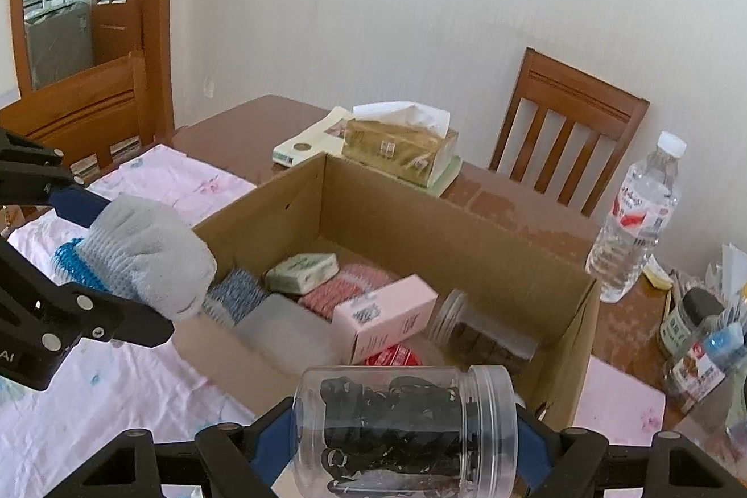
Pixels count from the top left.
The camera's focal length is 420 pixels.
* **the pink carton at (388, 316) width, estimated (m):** 0.044
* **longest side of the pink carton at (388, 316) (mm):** 85
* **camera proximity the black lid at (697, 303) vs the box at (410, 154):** black lid
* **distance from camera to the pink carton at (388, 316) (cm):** 29.8
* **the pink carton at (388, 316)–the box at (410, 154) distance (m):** 0.300
